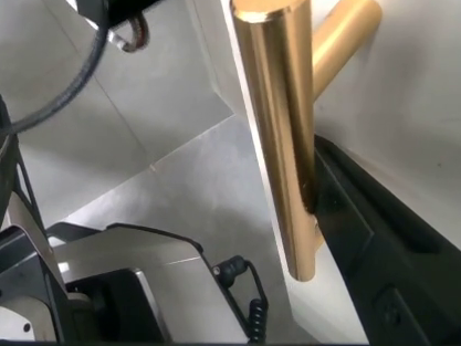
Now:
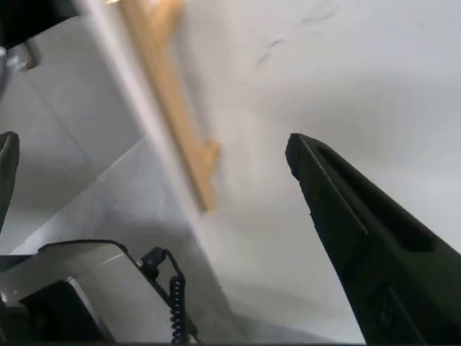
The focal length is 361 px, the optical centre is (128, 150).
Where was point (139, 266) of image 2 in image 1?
[215, 274]
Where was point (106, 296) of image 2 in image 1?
[173, 299]
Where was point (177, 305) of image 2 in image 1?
[255, 333]
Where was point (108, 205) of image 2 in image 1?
[182, 181]
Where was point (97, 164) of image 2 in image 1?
[177, 136]
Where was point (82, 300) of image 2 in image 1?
[146, 295]
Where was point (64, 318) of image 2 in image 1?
[125, 310]
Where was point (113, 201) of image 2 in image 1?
[188, 179]
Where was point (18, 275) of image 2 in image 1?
[82, 249]
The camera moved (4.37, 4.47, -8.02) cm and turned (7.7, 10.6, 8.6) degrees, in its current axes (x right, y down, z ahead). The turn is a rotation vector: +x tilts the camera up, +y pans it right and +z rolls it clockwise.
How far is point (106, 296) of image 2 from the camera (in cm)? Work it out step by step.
Same point in image 1: (173, 299)
Lens distortion: small
Corrected for the turn = (173, 299) rotated by (-7.7, -10.6, -8.6) degrees = (134, 353)
Disparity in y = 353 - 296 = 57 px
Pixels from centre = 353 - 150 = 203 px
Depth = (focal length * move down - pixels from centre * move ahead) / disparity = (361 * 4.47 - 203 * (-8.02)) / 57 = (1613.67 - (-1628.06)) / 57 = 3241.73 / 57 = 56.9 cm
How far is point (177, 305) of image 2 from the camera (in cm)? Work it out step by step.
Same point in image 1: (255, 333)
Lens distortion: small
Corrected for the turn = (255, 333) rotated by (-7.7, -10.6, -8.6) degrees = (220, 369)
Disparity in y = 369 - 305 = 64 px
Pixels from centre = 369 - 150 = 219 px
Depth = (focal length * move down - pixels from centre * move ahead) / disparity = (361 * 4.47 - 219 * (-8.02)) / 64 = (1613.67 - (-1756.38)) / 64 = 3370.05 / 64 = 52.7 cm
